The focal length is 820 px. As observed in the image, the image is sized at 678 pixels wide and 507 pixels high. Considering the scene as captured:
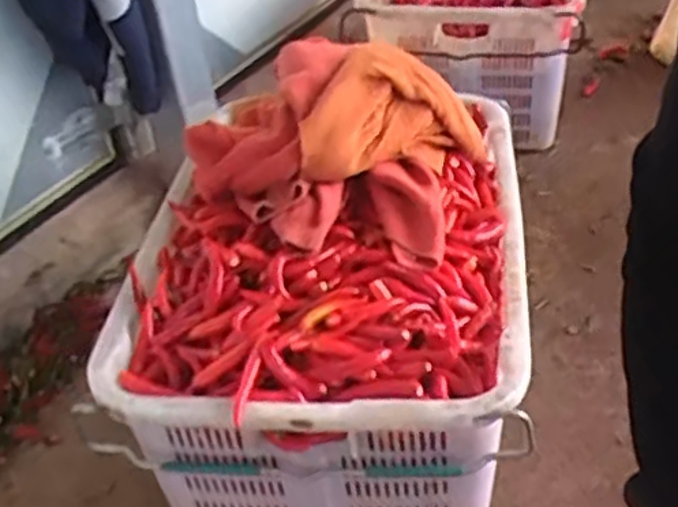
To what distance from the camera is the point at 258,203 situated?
1.05 m

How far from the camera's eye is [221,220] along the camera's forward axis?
3.485ft

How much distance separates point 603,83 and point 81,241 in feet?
4.36

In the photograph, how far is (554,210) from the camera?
5.613 feet

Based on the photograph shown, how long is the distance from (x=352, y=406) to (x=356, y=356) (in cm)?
6.2

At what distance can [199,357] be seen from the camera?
35.94 inches

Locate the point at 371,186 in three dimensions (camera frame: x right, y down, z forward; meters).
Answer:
(0.041, -0.084, 1.014)

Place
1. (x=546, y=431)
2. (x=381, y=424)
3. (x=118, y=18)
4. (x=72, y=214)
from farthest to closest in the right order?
(x=72, y=214) > (x=118, y=18) > (x=546, y=431) > (x=381, y=424)

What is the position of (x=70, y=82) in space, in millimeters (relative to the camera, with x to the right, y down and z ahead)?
(-443, -284, 1387)

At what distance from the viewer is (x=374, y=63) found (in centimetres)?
103.7

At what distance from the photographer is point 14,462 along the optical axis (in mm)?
1261

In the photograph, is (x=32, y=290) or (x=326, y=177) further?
(x=32, y=290)

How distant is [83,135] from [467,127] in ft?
2.42

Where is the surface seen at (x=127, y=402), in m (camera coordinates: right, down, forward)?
(-0.217, 0.154, 0.861)

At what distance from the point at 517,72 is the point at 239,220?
917 mm

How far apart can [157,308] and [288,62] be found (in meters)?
0.36

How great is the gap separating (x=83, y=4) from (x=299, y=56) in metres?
0.40

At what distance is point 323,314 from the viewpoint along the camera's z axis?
0.91 meters

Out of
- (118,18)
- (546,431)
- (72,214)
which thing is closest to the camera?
(546,431)

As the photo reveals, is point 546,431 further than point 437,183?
Yes

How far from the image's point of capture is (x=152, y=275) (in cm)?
102.8

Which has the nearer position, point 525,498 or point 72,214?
point 525,498

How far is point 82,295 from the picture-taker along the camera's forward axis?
1.49 m
